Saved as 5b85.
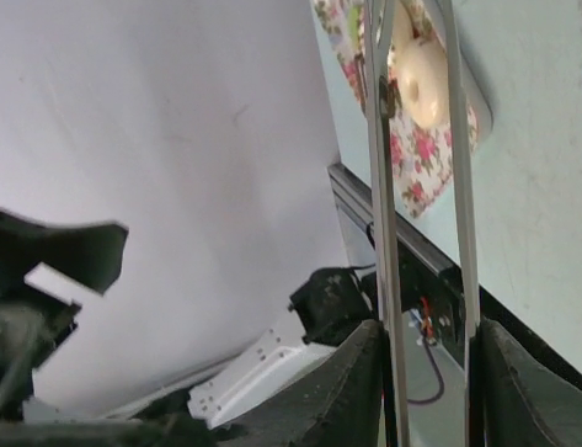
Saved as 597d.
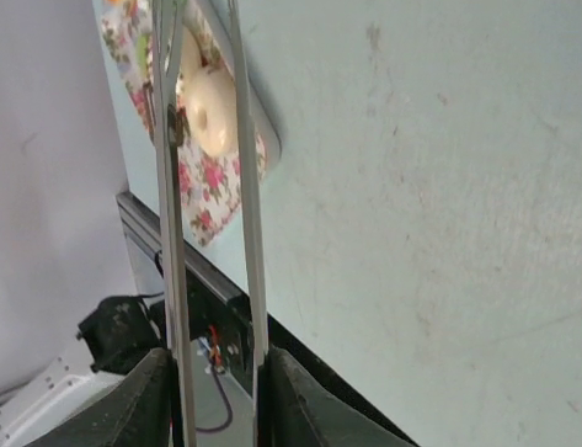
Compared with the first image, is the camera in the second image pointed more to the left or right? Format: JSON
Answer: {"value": "right"}
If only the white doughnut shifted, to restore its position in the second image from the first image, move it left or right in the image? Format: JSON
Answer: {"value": "left"}
